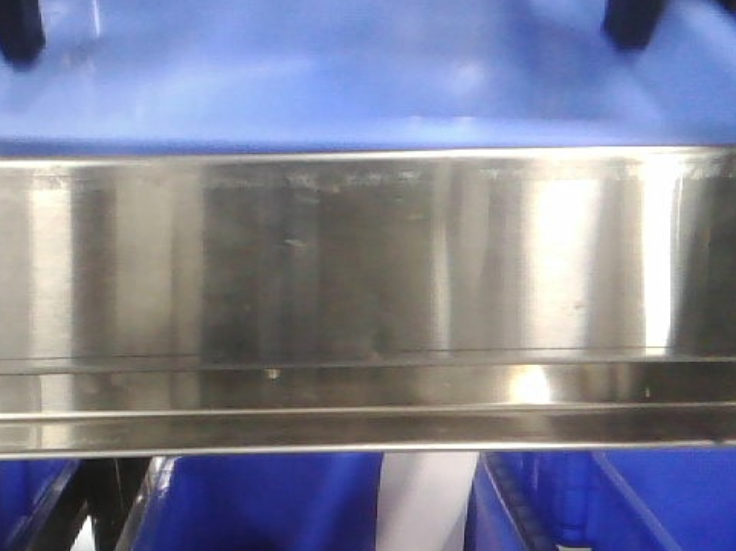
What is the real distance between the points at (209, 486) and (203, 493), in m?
0.014
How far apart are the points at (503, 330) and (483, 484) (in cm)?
58.1
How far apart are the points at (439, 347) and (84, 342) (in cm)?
11.4
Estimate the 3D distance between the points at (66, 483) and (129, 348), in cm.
97.7
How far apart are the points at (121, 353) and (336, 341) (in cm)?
6.9
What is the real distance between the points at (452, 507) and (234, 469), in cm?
24.7
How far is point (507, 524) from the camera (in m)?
0.706
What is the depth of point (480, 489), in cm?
78.1
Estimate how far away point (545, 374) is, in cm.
27.8
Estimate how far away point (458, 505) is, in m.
0.804
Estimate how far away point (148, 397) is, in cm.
27.8
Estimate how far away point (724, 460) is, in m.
0.881
